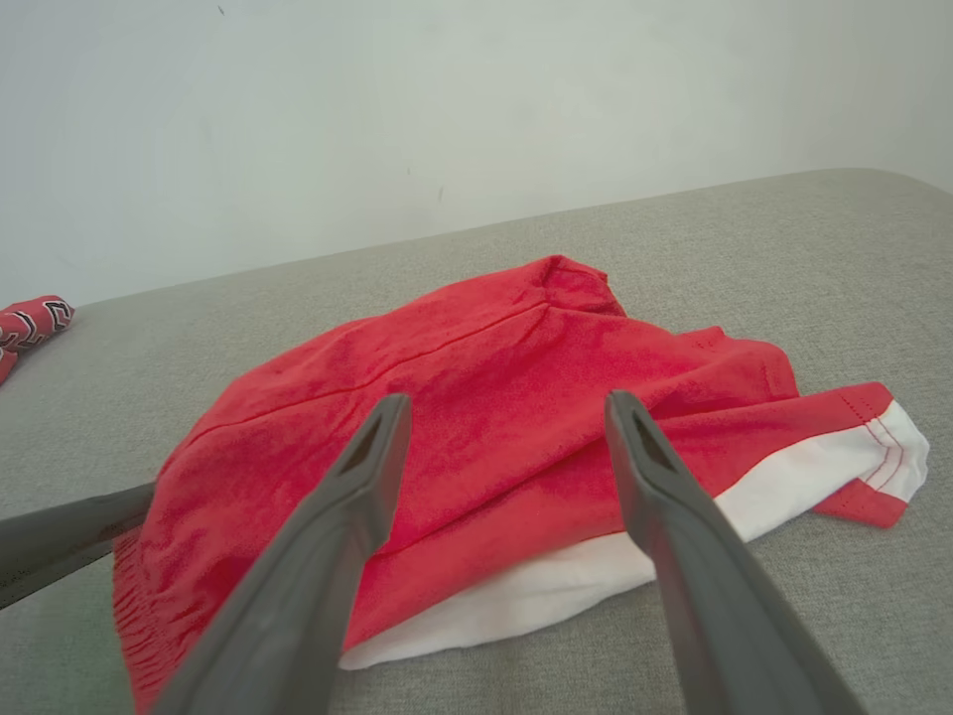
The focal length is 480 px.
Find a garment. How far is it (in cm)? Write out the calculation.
Location: (508, 351)
Edges: (447, 287), (546, 625)
Size in pixels = √((546 - 447)² + (625 - 287)²) = 352 px
True size ≈ 17.4 cm
Depth = focal length · true size / size in pixels = 480 · 17.4 / 352 = 23.7 cm
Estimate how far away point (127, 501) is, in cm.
18.5
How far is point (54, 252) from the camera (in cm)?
70.2
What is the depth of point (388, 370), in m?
0.226
